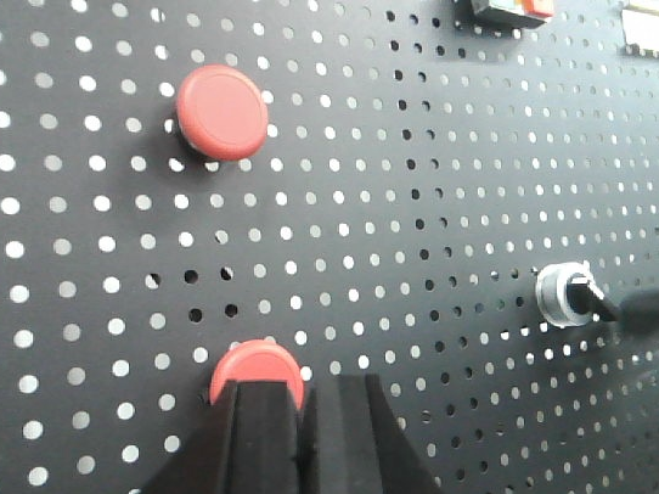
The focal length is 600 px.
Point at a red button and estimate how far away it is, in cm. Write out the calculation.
Location: (255, 370)
Edges: (214, 370), (300, 375)
Apparent size = sqrt((300 - 214)**2 + (375 - 370)**2) = 86 px
Physical size ~ 3.5 cm
Distance from the camera = focal length * physical size / apparent size = 600 * 3.5 / 86 = 24.4 cm
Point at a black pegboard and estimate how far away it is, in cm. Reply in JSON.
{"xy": [472, 208], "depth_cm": 32.6}
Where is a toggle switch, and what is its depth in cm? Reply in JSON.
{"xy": [565, 295], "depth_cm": 33.3}
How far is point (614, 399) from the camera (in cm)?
37.3
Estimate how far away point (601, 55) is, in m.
0.405
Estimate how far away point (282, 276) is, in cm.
26.3
